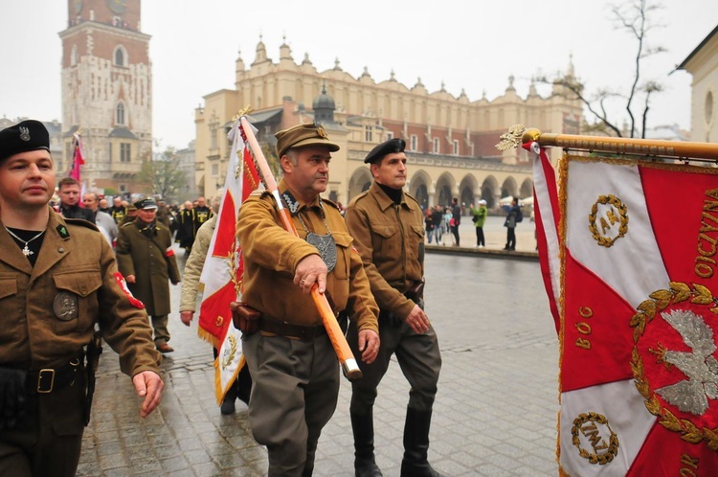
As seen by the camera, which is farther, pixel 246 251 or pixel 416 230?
pixel 416 230

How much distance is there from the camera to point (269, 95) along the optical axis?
75.7 m

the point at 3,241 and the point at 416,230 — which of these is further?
the point at 416,230

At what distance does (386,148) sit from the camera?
15.0 ft

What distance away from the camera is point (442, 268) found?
19000mm

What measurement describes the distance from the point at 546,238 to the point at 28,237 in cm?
249

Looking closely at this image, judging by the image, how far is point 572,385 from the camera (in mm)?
3039

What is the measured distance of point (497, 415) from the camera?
18.4ft

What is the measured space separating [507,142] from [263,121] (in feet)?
214

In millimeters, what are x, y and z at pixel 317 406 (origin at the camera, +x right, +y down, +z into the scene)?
(-233, 940, 3541)

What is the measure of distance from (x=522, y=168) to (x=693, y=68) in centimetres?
5267

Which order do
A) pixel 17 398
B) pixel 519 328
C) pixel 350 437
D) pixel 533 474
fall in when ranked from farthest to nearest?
pixel 519 328 > pixel 350 437 > pixel 533 474 > pixel 17 398

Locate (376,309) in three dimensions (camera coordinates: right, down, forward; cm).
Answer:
(10, 42, 370)

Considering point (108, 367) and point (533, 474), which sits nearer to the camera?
point (533, 474)

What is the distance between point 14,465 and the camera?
2.50 m

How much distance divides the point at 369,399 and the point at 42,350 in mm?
2348

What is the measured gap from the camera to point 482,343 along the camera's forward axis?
862 cm

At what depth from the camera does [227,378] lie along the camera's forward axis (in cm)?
493

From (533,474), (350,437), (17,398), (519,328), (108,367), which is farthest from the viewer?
(519,328)

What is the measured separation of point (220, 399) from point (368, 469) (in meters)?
1.33

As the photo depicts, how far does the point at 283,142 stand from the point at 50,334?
1.61 m

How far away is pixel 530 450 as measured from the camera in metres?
4.77

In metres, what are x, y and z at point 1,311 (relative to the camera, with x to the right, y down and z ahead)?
(-1.44, 0.29, 2.54)
